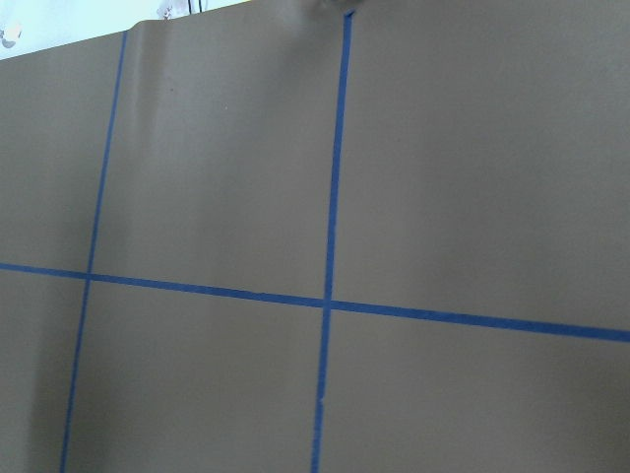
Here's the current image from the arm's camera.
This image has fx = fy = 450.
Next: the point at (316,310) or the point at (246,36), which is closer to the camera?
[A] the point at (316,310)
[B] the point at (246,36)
[A] the point at (316,310)

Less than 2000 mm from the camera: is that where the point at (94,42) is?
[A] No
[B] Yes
[B] Yes

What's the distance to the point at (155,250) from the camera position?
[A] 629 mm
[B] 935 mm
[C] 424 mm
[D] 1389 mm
[A] 629 mm

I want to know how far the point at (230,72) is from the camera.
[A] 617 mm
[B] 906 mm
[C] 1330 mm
[A] 617 mm

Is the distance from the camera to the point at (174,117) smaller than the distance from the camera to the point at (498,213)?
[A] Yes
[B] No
[B] No

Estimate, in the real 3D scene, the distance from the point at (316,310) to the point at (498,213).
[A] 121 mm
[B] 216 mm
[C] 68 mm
[B] 216 mm

